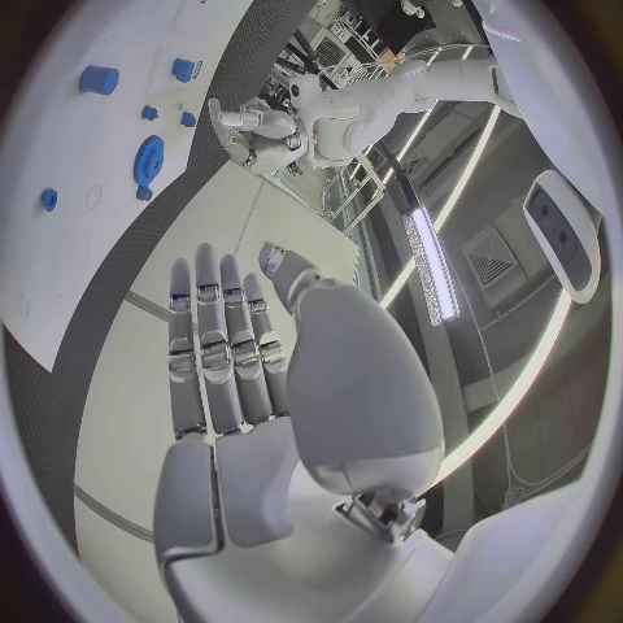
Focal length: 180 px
how far past pixel column 338, row 251 is pixel column 400, row 306, depth-wise
(A) 2 feet (B) 3 feet

(B) 3 feet

Which object lies further away from the lens, pixel column 342, row 253 or pixel column 251, row 218?
(A) pixel column 342, row 253 (B) pixel column 251, row 218

(A) pixel column 342, row 253

So which is further, pixel column 319, row 239 or pixel column 434, row 264?
(A) pixel column 434, row 264 (B) pixel column 319, row 239

(B) pixel column 319, row 239

